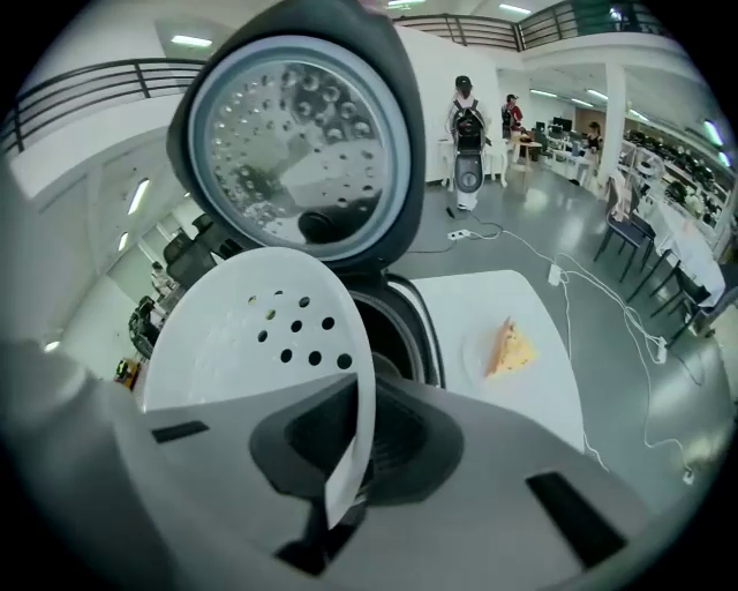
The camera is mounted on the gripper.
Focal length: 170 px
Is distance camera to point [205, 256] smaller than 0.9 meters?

No.

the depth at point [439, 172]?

2.55 meters.

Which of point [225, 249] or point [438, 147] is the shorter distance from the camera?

Point [225, 249].

